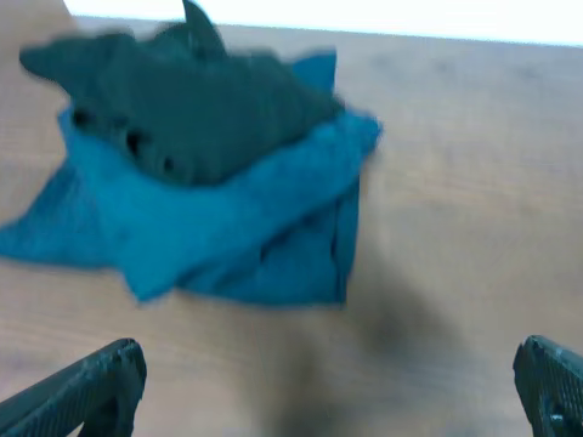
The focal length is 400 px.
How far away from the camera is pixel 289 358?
29.1 centimetres

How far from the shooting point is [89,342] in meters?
0.32

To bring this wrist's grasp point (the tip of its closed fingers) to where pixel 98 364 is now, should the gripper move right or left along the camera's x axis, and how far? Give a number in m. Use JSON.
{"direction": "left", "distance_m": 0.047}

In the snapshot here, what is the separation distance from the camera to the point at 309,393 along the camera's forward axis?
27.4 centimetres

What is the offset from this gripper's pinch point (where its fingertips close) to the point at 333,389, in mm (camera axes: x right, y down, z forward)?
(21, 86, 180)

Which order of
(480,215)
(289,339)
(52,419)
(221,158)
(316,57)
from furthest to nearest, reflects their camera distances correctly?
1. (316,57)
2. (480,215)
3. (289,339)
4. (221,158)
5. (52,419)

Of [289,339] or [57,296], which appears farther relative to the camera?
[57,296]

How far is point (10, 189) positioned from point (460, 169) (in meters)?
0.46

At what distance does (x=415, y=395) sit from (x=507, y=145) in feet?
0.96

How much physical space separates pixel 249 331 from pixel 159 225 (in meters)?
0.11

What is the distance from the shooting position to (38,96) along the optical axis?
0.54 m

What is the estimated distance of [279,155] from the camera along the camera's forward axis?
0.29 meters

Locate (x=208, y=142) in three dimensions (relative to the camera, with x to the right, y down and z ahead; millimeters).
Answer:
(-54, -50, 268)

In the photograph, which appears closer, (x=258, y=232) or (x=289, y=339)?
(x=258, y=232)

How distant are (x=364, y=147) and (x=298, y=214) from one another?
86mm

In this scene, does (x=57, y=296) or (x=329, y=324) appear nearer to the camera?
(x=329, y=324)

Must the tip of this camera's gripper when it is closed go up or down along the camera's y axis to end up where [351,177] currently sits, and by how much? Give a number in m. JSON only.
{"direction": "up", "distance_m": 0.066}

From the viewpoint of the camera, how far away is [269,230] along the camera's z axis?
0.28 m

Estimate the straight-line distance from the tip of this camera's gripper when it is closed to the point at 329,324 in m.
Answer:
0.22

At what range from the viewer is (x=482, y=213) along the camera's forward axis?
0.36 metres

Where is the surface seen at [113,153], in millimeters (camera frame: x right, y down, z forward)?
(-134, -49, 314)

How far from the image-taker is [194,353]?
0.30m

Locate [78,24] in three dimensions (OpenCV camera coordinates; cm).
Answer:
(-33.5, -30.7, 65.7)

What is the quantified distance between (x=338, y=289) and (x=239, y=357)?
0.09 metres

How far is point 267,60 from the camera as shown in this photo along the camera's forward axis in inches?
12.16

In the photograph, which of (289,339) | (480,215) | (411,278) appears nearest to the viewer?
(289,339)

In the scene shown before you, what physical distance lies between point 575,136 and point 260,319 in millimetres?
395
